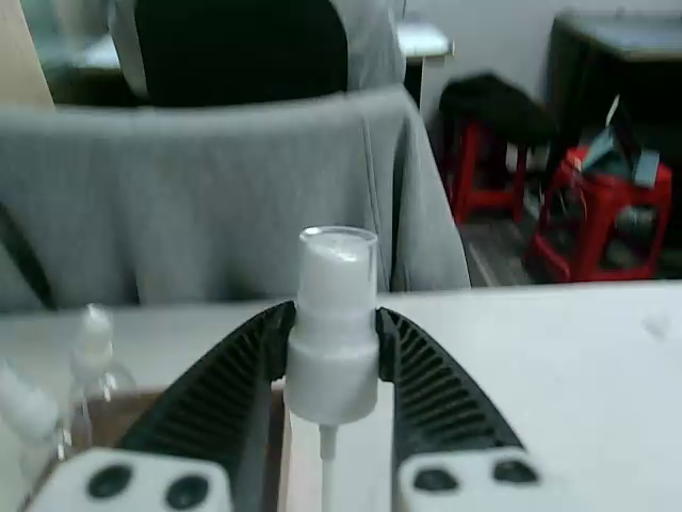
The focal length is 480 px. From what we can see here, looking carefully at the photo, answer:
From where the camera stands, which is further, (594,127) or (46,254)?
(594,127)

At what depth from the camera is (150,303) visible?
510mm

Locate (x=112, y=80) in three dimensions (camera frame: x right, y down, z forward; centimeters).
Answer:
(-69.2, -51.1, 140.2)

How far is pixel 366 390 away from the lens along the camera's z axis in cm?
12.8

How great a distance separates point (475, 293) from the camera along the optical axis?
1.836 ft

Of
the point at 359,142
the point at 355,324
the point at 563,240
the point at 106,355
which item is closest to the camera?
the point at 355,324

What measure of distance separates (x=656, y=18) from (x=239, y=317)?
2384mm

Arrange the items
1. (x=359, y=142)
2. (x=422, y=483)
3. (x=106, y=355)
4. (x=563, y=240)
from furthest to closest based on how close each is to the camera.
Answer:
(x=563, y=240) → (x=359, y=142) → (x=106, y=355) → (x=422, y=483)

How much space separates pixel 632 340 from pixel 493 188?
1.832m

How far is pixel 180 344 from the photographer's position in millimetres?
498

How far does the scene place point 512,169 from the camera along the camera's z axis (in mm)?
2208

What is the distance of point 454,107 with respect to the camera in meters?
2.011

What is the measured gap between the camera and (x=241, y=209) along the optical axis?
17.74 inches

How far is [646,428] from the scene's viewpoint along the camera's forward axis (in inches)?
16.11

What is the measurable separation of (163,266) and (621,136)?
1689 millimetres

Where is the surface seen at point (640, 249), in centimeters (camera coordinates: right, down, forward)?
(111.5, -2.8, 185.2)

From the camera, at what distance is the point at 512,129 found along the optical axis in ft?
5.940

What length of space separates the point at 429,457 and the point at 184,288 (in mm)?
457

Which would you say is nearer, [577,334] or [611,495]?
[611,495]

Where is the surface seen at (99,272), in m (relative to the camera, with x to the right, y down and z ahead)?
(-0.251, 0.016, 0.482)

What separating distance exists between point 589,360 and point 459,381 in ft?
1.431

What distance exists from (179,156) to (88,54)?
1.371 meters

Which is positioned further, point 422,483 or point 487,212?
point 487,212
